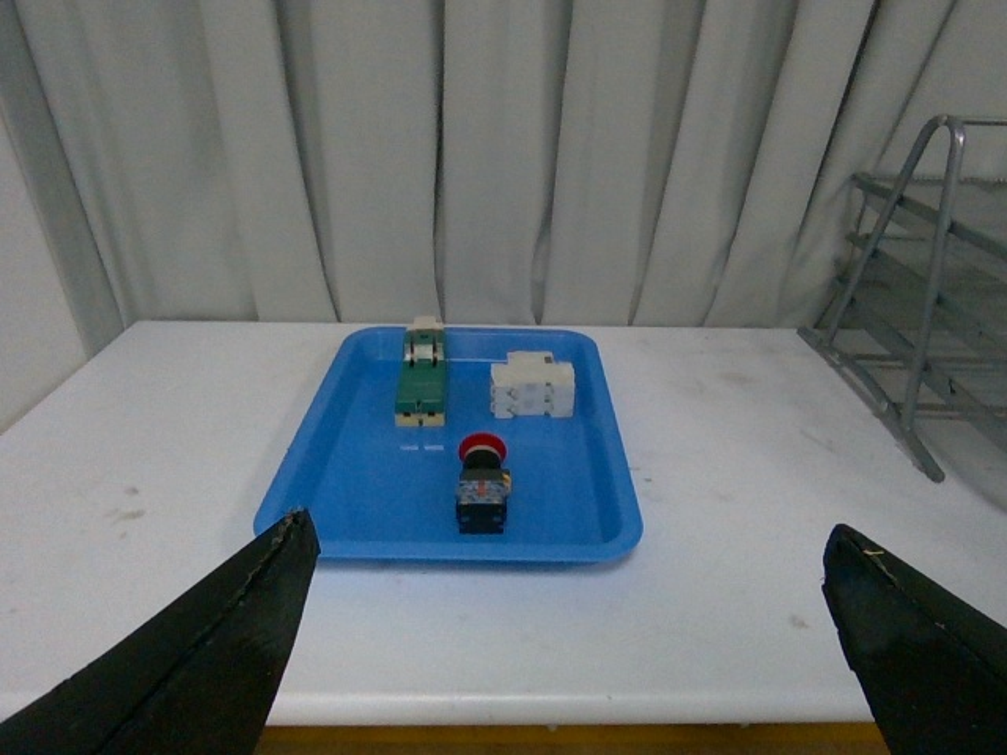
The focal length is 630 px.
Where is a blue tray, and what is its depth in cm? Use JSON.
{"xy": [375, 480], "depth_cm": 52.0}
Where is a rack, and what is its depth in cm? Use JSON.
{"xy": [918, 315], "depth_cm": 57.1}
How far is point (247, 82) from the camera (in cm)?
60.5
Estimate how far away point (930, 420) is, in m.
0.595
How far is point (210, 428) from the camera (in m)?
0.577
